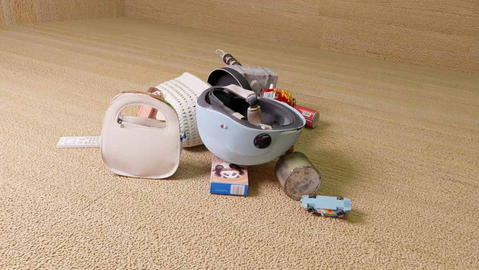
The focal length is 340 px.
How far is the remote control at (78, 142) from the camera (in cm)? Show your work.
Opposite edges: (58, 142), (100, 141)
True size across the view ≈ 11.6 cm
Size in pixels = √((100 - 58)² + (142 - 141)²) = 42 px
Depth = focal length · true size / size in pixels = 340 · 11.6 / 42 = 93.9 cm
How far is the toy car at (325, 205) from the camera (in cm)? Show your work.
Opposite edges: (300, 204), (351, 207)
True size across the view ≈ 11.3 cm
Size in pixels = √((351 - 300)² + (207 - 204)²) = 51 px
Depth = focal length · true size / size in pixels = 340 · 11.3 / 51 = 75.3 cm
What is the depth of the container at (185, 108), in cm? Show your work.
Opposite edges: (171, 79), (201, 144)
True size across the view ≈ 20.8 cm
Size in pixels = √((201 - 171)² + (144 - 79)²) = 72 px
Depth = focal length · true size / size in pixels = 340 · 20.8 / 72 = 98.2 cm
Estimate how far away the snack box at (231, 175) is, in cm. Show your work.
Opposite edges: (214, 155), (214, 193)
True size across the view ≈ 9.4 cm
Size in pixels = 193 - 155 = 38 px
Depth = focal length · true size / size in pixels = 340 · 9.4 / 38 = 84.1 cm
